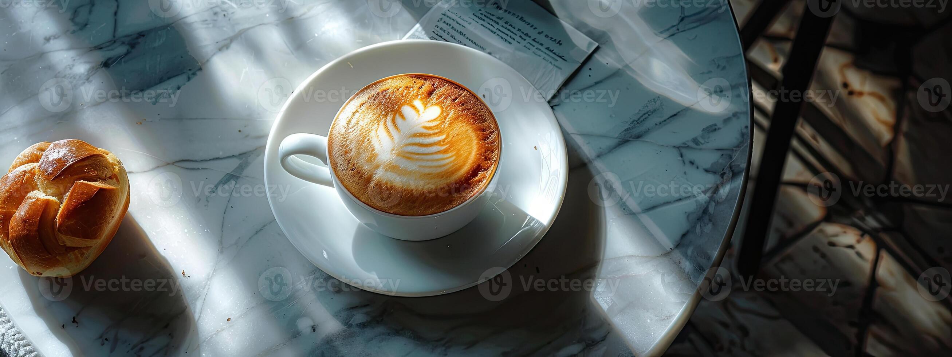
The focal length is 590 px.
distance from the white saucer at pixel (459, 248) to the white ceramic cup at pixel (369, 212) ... 5.5 cm.
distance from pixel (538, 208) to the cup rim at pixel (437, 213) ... 6.3 cm.
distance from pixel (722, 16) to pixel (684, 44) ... 3.0 cm.
